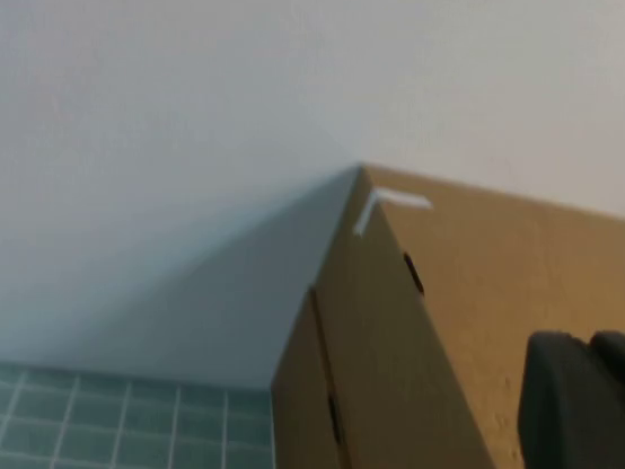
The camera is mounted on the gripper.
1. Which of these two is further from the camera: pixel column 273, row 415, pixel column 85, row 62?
pixel column 273, row 415
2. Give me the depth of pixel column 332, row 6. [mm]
approximately 506 millimeters
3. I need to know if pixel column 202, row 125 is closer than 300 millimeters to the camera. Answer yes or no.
no
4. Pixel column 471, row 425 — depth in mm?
approximately 336 millimeters
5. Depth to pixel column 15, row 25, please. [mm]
approximately 498 millimeters
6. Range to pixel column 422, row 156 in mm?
approximately 585 millimeters
